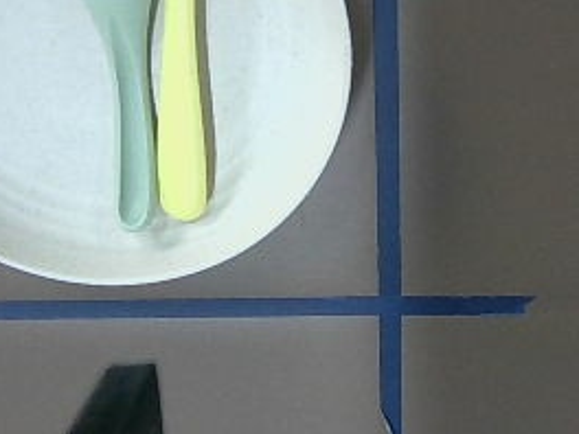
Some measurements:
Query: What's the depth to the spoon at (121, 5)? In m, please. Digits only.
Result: 0.385
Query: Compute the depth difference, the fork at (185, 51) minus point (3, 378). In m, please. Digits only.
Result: -0.100
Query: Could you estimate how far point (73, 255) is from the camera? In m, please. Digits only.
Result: 0.438
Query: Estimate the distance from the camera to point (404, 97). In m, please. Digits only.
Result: 0.413
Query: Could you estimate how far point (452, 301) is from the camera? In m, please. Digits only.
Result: 0.454
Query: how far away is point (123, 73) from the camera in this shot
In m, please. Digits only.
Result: 0.402
